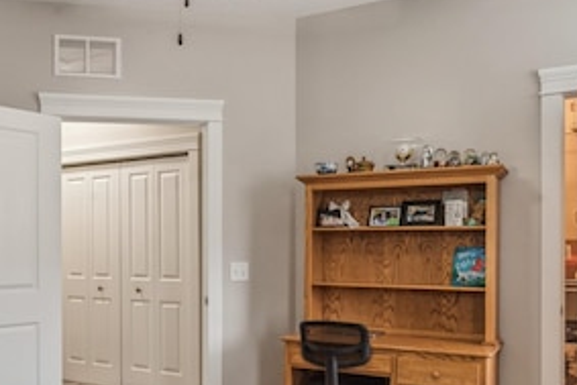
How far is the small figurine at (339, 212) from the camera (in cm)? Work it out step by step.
Edges: (318, 222), (359, 222)
Real span ≈ 23.4 cm
Apparent span = 359 - 318 = 41 px
Focal length ≈ 670 px
Distance from the camera = focal length · real span / apparent span = 670 · 23.4 / 41 = 382.4 cm
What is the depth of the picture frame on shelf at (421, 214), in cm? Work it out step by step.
Edges: (400, 212), (442, 212)
Real span ≈ 22.5 cm
Apparent span = 442 - 400 = 42 px
Distance from the camera = focal length · real span / apparent span = 670 · 22.5 / 42 = 358.9 cm
